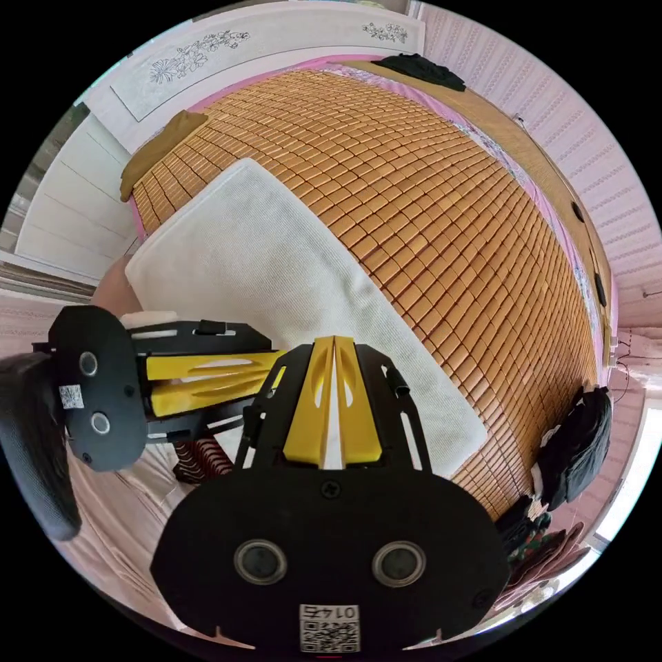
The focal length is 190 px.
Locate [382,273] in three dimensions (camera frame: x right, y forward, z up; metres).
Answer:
(0.073, 0.267, 0.095)

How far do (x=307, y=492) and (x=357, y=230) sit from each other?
0.31m

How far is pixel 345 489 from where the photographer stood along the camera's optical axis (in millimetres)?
44

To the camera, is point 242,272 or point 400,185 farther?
point 400,185

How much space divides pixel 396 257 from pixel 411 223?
0.08 meters

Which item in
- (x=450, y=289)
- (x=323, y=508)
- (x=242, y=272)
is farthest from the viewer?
(x=450, y=289)

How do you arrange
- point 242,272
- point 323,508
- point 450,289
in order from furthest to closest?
1. point 450,289
2. point 242,272
3. point 323,508

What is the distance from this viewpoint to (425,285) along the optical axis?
0.887 feet

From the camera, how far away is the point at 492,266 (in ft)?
0.92

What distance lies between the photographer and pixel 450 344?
10.50 inches

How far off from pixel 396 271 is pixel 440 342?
0.12 m

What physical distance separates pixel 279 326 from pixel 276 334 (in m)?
0.01

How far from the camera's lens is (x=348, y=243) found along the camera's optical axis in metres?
0.27

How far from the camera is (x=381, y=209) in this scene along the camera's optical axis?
27.4 cm

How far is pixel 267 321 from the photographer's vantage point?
0.23 meters

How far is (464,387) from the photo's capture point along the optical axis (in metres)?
0.27

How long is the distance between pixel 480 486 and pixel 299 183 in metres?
0.71

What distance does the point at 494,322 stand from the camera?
0.28 metres

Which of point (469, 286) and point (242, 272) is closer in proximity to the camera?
point (242, 272)

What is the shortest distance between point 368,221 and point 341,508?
330mm

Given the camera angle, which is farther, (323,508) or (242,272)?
(242,272)

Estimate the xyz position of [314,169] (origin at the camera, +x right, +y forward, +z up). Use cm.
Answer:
(-3.2, 27.4, 31.0)

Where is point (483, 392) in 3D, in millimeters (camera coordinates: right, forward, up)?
(257, 265, -90)
